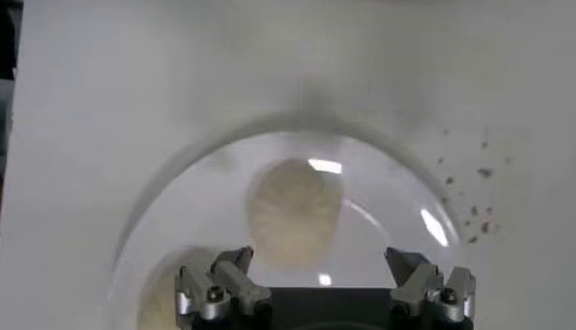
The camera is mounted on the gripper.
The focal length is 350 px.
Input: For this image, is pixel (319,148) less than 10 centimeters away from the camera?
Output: no
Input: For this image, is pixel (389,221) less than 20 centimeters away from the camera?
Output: no
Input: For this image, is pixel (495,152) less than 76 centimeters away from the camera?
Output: yes
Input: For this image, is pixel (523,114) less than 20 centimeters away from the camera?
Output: no
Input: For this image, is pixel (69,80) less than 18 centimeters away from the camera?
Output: no
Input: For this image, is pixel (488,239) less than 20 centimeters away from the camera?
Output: no
